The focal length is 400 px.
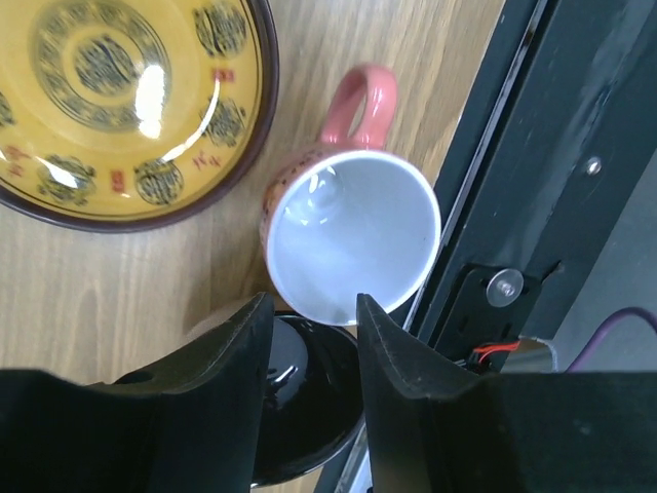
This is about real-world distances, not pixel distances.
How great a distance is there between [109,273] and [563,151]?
287 millimetres

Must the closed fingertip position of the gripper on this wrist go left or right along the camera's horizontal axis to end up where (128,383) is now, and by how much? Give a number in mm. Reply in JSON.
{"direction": "left", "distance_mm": 29}

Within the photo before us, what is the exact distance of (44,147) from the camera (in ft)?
0.60

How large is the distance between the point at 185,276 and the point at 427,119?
0.17 metres

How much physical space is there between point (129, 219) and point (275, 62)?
103mm

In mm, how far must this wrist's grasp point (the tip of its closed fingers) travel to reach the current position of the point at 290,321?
87

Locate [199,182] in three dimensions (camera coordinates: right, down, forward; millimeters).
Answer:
(-66, -35, 202)

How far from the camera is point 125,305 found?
0.741 ft

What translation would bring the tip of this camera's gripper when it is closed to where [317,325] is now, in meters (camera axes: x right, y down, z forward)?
(-0.001, 0.022, 0.072)

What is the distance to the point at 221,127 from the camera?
0.652 feet

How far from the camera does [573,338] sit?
0.34 m

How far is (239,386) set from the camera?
0.10 metres

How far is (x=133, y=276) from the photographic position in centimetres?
22.1

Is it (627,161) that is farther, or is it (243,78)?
(627,161)

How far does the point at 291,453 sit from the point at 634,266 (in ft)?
0.99

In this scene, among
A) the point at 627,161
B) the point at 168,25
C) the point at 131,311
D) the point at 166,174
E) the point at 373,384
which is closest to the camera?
the point at 373,384

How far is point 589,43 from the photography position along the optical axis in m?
0.24

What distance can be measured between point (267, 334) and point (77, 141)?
13.6 centimetres

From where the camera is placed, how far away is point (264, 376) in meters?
0.13

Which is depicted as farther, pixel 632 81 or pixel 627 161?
pixel 627 161

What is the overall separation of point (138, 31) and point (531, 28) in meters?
0.21

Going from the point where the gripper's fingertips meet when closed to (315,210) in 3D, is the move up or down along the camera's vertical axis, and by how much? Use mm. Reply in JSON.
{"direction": "up", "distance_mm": 41}

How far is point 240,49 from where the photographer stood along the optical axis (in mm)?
188

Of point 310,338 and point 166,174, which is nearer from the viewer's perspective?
point 166,174

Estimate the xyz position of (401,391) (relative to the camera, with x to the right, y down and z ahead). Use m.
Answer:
(0.011, 0.021, 0.061)

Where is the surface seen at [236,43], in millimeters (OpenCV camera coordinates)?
(-44, -97, 187)

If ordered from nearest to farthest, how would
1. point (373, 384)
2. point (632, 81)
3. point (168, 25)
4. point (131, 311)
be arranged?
point (373, 384) → point (168, 25) → point (131, 311) → point (632, 81)
